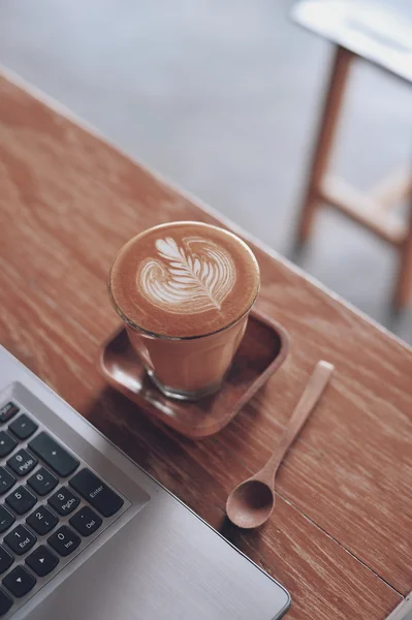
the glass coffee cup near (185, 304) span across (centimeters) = 8.2
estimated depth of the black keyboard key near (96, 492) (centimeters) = 62.7
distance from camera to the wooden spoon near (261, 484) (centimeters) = 64.9
